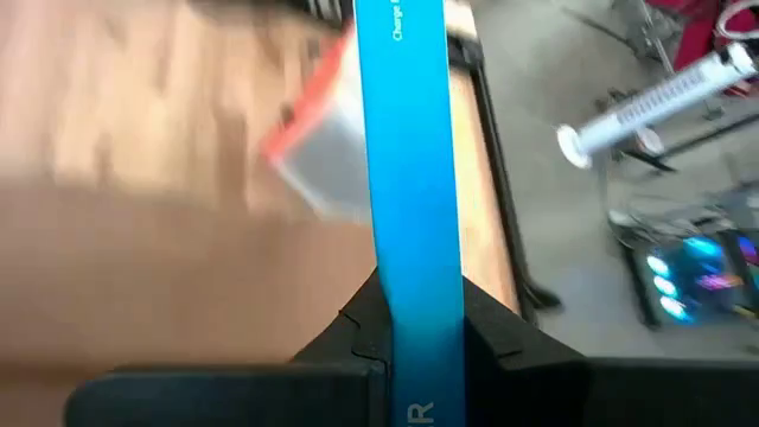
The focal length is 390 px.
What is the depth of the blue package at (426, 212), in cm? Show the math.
Actual span ≈ 1.6 cm
Edges: (373, 216), (457, 210)
Span in pixels = √((457 - 373)² + (216 - 210)²) = 84 px
Depth = focal length · actual span / span in pixels = 390 · 1.6 / 84 = 7.4 cm
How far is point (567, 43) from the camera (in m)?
3.013
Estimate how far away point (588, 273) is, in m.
2.181
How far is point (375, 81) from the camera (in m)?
0.075
